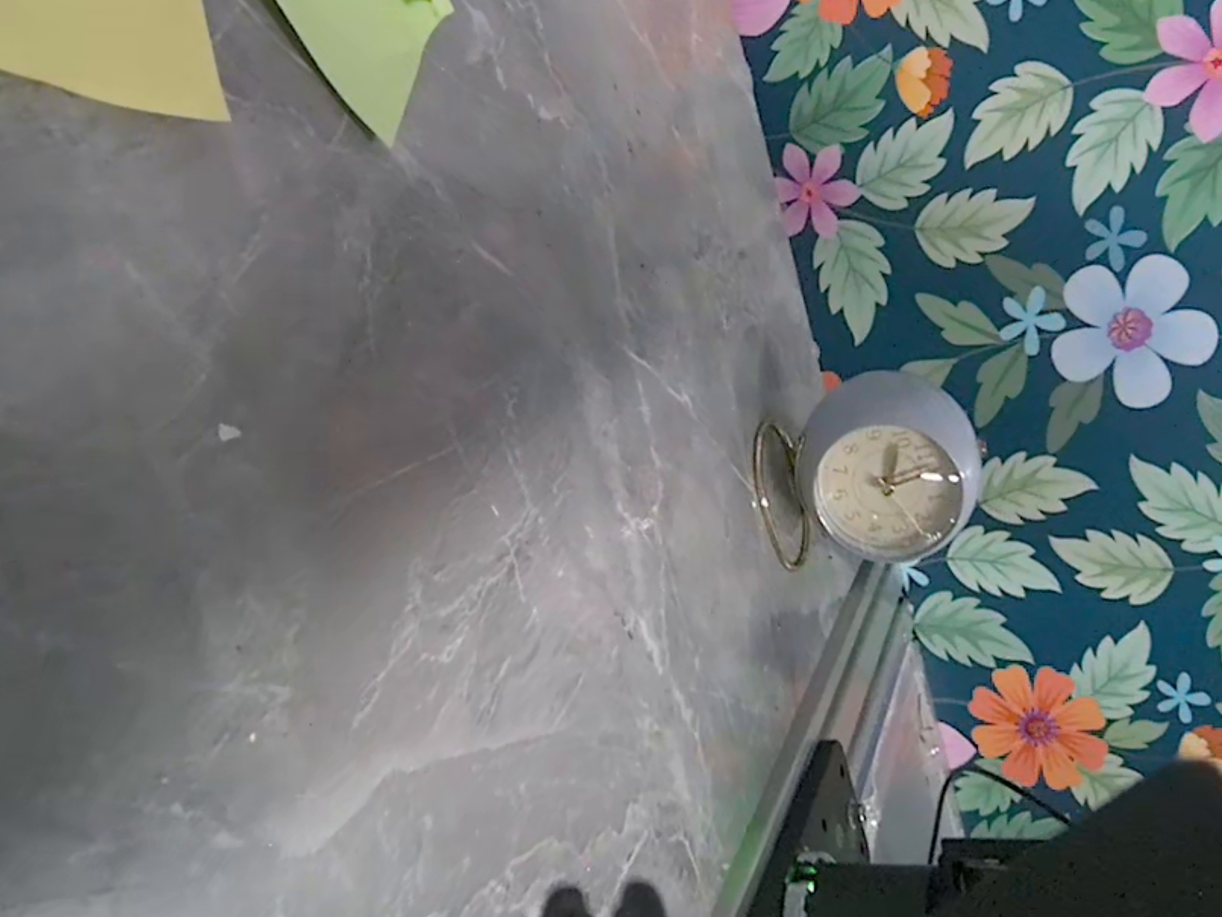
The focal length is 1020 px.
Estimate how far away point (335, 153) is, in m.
0.27
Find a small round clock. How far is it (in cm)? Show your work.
Position in the image: (887, 476)
Endpoints: (805, 426), (972, 509)
Span in the image = sqrt((972 - 805)^2 + (509 - 426)^2) = 186 px
Actual span: about 8.7 cm
Distance = focal length * actual span / span in the image = 1020 * 8.7 / 186 = 47.7 cm
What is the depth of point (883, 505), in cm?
49.8
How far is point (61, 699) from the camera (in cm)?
17.9
